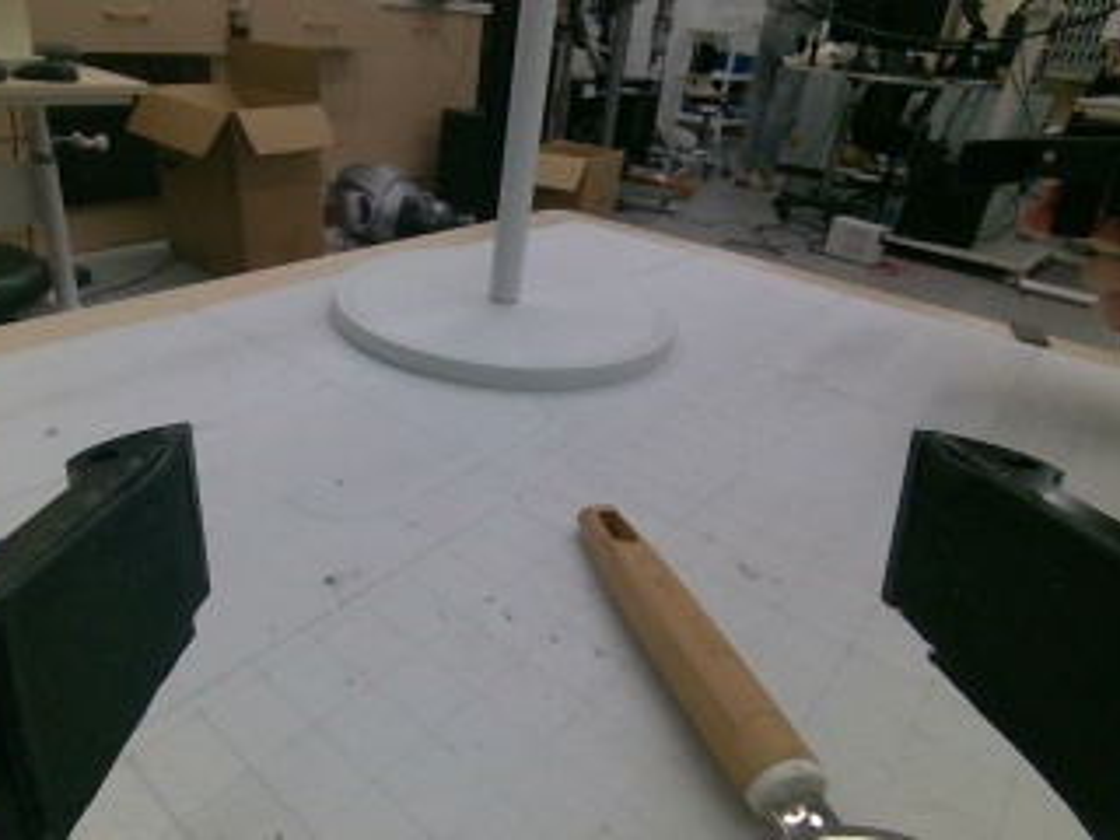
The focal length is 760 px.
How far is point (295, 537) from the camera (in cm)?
26.5
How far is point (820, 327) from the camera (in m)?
0.51
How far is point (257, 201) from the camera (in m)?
2.21
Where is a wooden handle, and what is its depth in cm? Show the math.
Pixel: (694, 659)
Endpoints: (667, 676), (722, 640)
Size in pixels = √((722 - 667)² + (676 - 640)²) = 66 px
Actual size ≈ 1.8 cm
Distance = focal length · actual size / size in pixels = 760 · 1.8 / 66 = 20.7 cm
